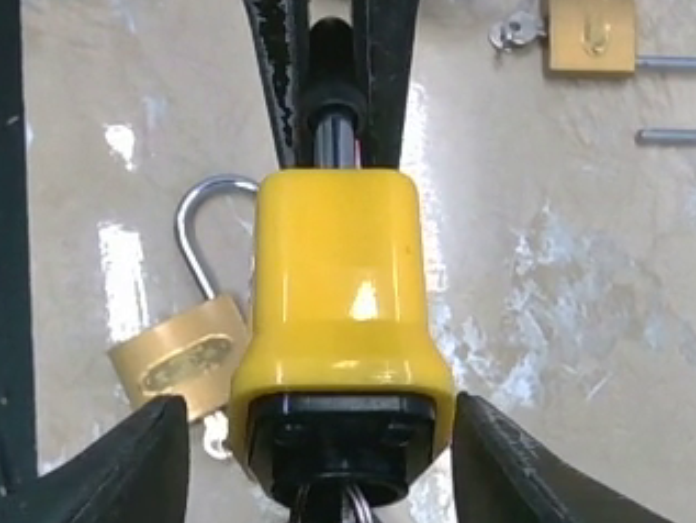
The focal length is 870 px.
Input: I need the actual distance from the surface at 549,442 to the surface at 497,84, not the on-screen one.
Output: About 190 mm apart.
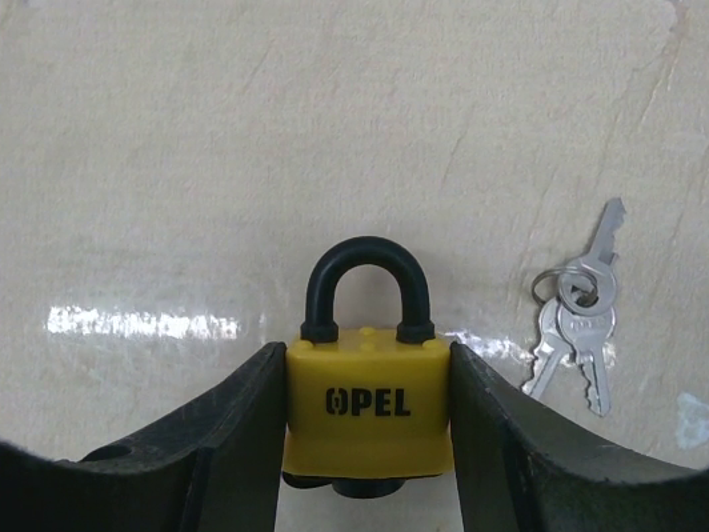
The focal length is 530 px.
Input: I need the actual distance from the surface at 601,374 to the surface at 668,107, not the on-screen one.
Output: About 91 mm apart.
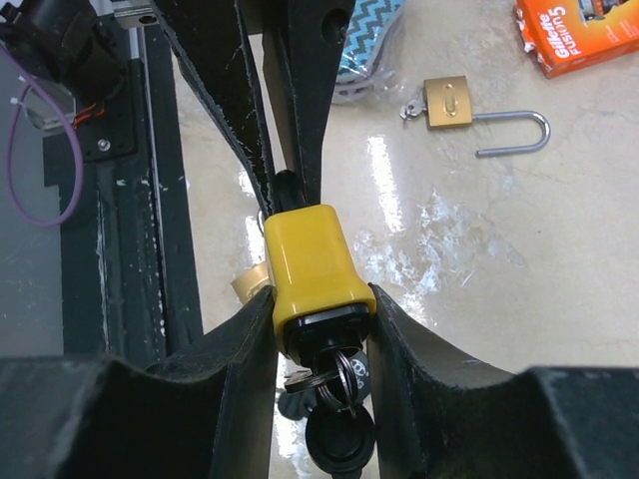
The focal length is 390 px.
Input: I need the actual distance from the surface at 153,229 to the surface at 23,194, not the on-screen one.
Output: About 172 mm apart.
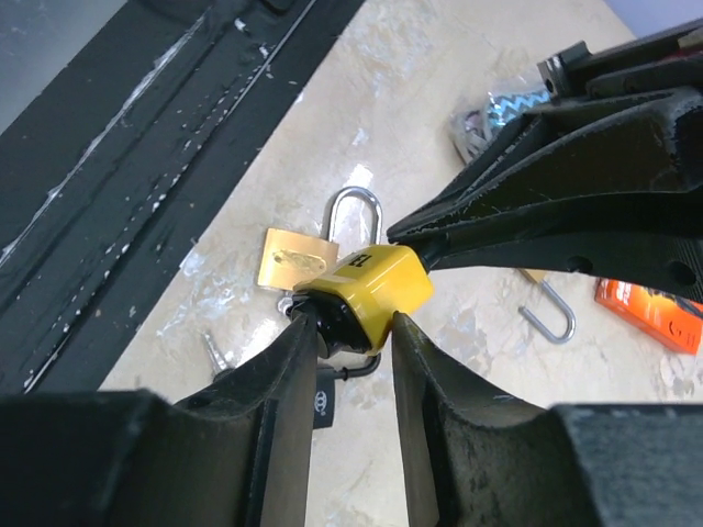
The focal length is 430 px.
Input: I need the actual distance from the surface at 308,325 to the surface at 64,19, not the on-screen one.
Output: About 356 mm apart.
